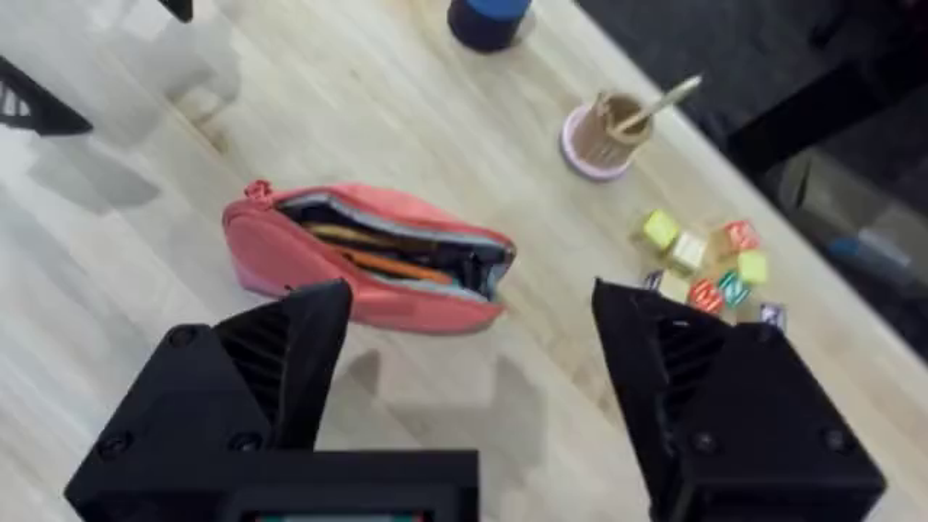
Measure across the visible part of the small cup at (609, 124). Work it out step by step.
Actual span ≈ 8.3 cm
Edge pixels: (579, 170), (629, 95)
Span in pixels = sqrt((629 - 579)^2 + (170 - 95)^2) = 90 px
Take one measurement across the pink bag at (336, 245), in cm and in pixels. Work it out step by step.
Actual span ≈ 21.4 cm
Edge pixels: (224, 217), (494, 285)
Span in pixels = sqrt((494 - 224)^2 + (285 - 217)^2) = 278 px
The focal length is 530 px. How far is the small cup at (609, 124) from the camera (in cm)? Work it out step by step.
Distance = focal length * actual span / span in pixels = 530 * 8.3 / 90 = 48.9 cm
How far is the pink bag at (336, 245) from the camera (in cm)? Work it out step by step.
Distance = focal length * actual span / span in pixels = 530 * 21.4 / 278 = 40.8 cm
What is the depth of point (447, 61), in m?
0.540
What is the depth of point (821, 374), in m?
0.556
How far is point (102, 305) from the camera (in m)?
0.413
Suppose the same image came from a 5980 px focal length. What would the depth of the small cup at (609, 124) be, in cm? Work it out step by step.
Distance = focal length * actual span / span in pixels = 5980 * 8.3 / 90 = 551.5 cm
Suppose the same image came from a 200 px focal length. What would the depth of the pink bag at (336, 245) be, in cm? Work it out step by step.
Distance = focal length * actual span / span in pixels = 200 * 21.4 / 278 = 15.4 cm
